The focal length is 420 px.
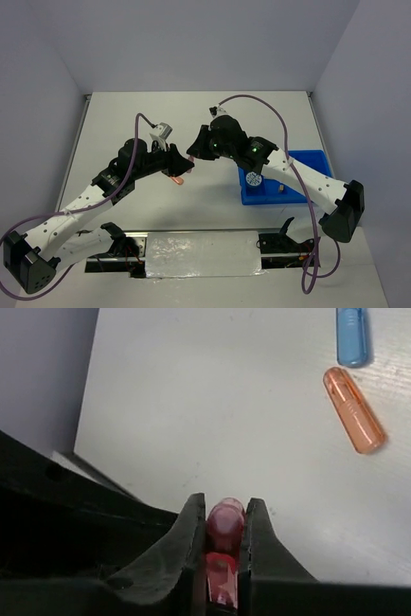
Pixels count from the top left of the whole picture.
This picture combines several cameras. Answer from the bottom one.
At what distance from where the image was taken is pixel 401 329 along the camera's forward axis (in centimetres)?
33.4

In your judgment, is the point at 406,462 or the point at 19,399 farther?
the point at 19,399

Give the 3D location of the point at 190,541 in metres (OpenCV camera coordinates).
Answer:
(-0.004, 0.019, 0.101)

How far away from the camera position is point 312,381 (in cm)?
39.4

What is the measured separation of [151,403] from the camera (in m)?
0.561

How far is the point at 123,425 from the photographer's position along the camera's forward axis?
1.992 ft

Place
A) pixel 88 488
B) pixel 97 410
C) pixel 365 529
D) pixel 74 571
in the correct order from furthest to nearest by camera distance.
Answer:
pixel 97 410, pixel 365 529, pixel 74 571, pixel 88 488

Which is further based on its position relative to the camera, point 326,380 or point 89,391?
point 89,391

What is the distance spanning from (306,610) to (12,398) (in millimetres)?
703

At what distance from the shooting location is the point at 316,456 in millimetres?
396

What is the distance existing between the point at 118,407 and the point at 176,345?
0.470 ft

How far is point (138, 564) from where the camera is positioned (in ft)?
0.291

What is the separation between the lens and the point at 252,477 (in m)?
0.451

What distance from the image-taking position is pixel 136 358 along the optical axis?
0.581 m

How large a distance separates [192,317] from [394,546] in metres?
0.344

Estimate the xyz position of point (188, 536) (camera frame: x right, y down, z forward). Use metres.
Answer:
(-0.004, 0.018, 0.105)

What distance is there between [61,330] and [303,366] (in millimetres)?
431
